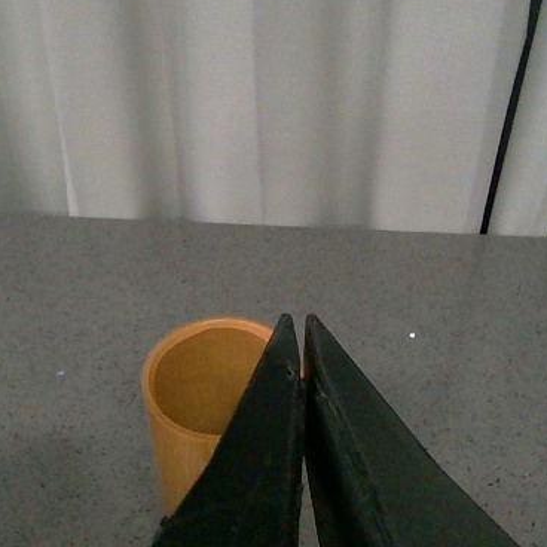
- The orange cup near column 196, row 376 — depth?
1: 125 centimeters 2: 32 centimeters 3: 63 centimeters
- 2: 32 centimeters
